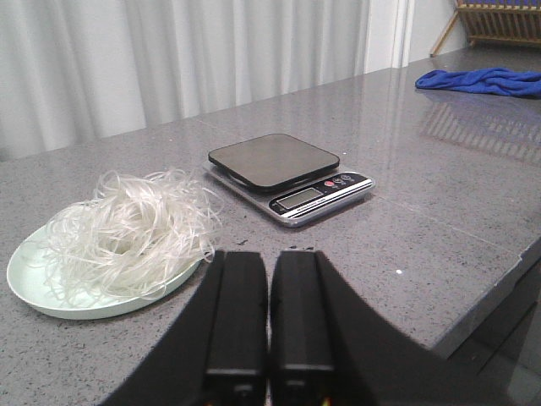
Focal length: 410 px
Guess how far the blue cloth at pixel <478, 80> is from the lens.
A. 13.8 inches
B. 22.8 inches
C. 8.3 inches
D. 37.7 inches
D.
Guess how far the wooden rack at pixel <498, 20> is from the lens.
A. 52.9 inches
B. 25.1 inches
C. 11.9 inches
A.
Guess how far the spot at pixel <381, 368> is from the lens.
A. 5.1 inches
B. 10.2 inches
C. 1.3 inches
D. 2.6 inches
D.
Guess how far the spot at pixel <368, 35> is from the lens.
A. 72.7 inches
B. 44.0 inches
B.
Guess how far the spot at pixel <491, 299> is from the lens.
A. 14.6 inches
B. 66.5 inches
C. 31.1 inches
A.
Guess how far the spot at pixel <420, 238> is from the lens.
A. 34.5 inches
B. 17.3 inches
B.
